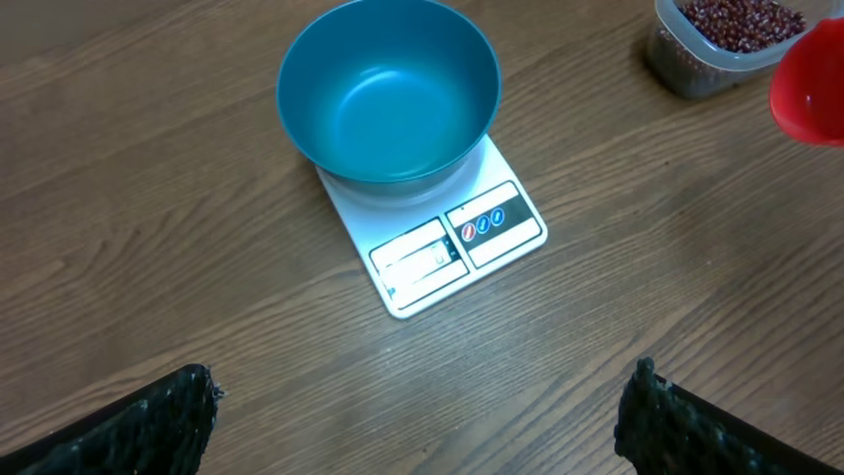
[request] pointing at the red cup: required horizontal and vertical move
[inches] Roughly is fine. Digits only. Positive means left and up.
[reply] (-8, 2)
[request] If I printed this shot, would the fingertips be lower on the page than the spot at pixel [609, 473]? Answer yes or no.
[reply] No.
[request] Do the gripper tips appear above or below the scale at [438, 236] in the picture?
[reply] Below.
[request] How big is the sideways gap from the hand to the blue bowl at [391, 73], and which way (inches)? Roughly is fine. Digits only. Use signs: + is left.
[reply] 1
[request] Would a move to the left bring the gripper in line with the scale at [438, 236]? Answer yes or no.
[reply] No.
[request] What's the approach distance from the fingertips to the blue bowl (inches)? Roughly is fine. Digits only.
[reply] 14
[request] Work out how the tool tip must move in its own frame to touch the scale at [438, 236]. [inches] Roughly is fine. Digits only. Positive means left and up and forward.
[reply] (-1, -3, 10)
